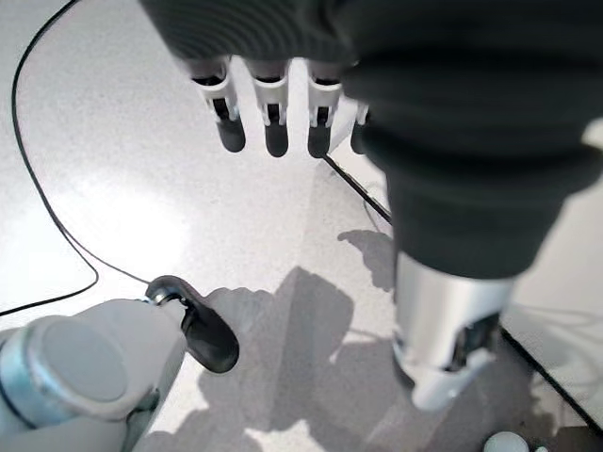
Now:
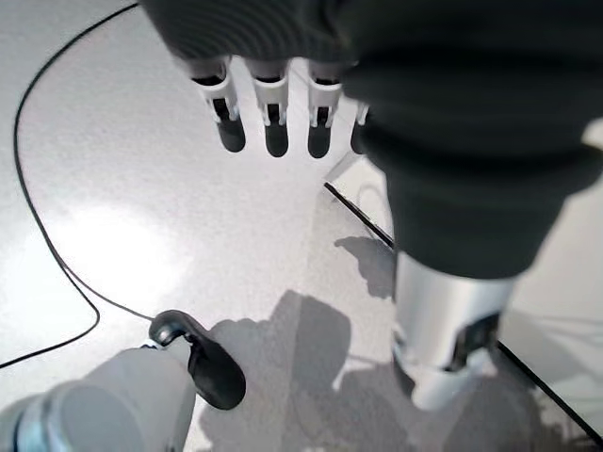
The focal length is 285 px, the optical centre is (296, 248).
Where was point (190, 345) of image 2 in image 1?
[185, 308]
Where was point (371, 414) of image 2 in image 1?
[363, 383]
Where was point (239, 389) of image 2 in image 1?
[233, 354]
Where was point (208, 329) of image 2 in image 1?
[204, 295]
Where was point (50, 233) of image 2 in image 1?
[49, 197]
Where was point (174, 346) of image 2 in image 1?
[169, 306]
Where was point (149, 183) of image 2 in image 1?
[146, 149]
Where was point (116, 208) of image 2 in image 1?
[113, 174]
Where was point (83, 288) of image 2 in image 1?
[83, 252]
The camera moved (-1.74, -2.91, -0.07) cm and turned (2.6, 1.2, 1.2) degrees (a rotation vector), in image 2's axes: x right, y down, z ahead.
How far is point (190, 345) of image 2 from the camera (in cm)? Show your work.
In image 1: (185, 308)
Lens distortion: small
Without the rotation = (185, 308) rotated by (-2.6, -1.2, -1.2) degrees = (178, 325)
Parallax in y = 325 - 345 = -20 px
Pixels from centre = 325 - 248 = 77 px
Depth = (focal length * move down - pixels from centre * move ahead) / parallax = (285 * (-2.91) - 77 * (-0.07)) / (-20) = (-829.35 - (-5.39)) / (-20) = -823.96 / (-20) = 41.2 cm
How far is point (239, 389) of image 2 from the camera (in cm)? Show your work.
In image 1: (233, 354)
Lens distortion: small
Without the rotation = (233, 354) rotated by (-2.6, -1.2, -1.2) degrees = (228, 371)
Parallax in y = 371 - 389 = -18 px
Pixels from centre = 371 - 248 = 123 px
Depth = (focal length * move down - pixels from centre * move ahead) / parallax = (285 * (-2.91) - 123 * (-0.07)) / (-18) = (-829.35 - (-8.61)) / (-18) = -820.74 / (-18) = 45.6 cm
